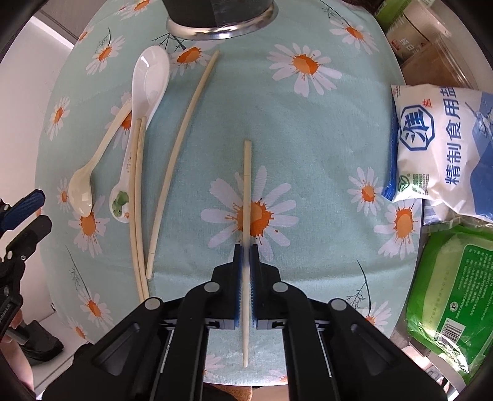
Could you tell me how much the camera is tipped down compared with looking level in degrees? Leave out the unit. 87
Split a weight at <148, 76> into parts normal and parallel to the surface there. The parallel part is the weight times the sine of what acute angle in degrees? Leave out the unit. 37
